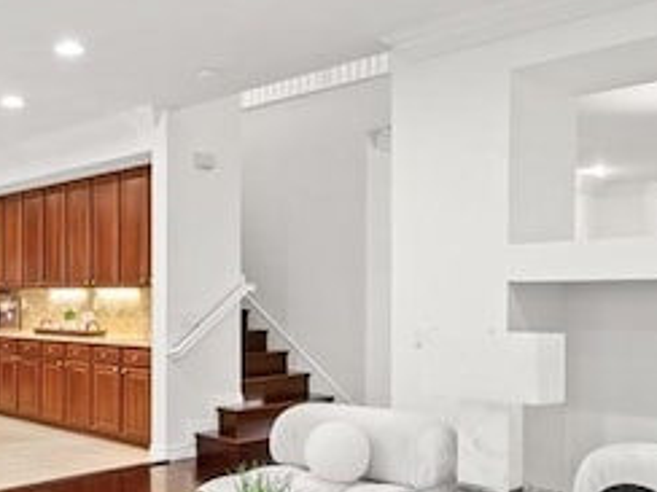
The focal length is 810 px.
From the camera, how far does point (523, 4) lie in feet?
14.0

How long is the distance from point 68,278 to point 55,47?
3.43 m

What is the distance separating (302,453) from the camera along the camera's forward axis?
13.1 ft

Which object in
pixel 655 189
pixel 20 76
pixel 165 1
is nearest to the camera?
pixel 165 1

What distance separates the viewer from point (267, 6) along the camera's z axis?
13.7 ft

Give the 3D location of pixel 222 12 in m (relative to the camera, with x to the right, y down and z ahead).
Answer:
(-0.57, -1.20, 4.21)

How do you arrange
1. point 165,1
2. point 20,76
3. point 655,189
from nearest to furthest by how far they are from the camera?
point 165,1, point 20,76, point 655,189

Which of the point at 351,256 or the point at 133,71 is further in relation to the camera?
the point at 351,256

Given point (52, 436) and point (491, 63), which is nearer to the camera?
point (491, 63)

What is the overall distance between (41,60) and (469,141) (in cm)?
255

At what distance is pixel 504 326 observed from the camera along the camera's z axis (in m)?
4.36

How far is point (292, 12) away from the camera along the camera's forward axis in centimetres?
427

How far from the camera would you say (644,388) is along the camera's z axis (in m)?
4.60

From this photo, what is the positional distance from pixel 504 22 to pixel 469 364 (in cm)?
185

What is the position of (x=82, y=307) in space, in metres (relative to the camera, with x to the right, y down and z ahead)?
(-2.57, 0.64, 8.03)

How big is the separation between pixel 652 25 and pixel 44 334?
5.71 meters

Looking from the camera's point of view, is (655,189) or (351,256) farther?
(655,189)

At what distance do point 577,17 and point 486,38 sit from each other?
0.43m

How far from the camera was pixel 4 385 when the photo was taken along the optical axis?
309 inches

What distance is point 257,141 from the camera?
27.7 feet

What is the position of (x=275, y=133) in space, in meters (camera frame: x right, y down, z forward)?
(-0.58, -1.13, 8.27)

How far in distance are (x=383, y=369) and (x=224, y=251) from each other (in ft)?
5.78

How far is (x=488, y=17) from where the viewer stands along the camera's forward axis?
4.40 metres
